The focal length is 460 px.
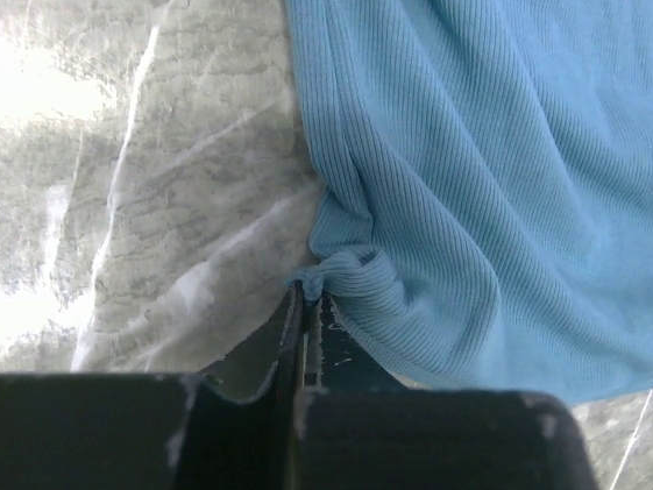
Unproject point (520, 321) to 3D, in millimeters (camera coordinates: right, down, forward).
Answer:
(78, 31, 181)

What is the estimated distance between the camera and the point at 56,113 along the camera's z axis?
11.7 centimetres

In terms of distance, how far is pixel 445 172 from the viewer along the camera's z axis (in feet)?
0.517

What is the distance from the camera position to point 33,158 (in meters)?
0.117

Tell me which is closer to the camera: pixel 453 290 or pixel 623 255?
pixel 453 290

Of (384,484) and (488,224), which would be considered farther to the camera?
(488,224)

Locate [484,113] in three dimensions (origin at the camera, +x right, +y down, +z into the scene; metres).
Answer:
(0.056, -0.047, 0.161)

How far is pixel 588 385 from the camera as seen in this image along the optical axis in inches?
8.01

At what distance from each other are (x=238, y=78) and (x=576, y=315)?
15.8cm

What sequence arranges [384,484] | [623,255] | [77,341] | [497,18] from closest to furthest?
[384,484] → [77,341] → [497,18] → [623,255]

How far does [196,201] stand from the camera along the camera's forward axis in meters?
0.135

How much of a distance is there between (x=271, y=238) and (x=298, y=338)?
49mm

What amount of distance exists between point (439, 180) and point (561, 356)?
99 millimetres

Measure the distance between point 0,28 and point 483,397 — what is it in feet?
0.442

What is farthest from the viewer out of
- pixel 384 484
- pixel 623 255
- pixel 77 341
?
pixel 623 255

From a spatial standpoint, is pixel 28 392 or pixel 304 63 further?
pixel 304 63

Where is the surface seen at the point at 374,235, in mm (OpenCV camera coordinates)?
(16, -3, 155)

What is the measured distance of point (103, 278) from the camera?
129 millimetres

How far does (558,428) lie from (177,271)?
12.2cm

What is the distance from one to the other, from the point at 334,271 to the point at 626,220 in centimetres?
14.7

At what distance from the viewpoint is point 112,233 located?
0.420 feet

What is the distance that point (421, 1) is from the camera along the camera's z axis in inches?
5.91

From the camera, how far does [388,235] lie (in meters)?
0.153
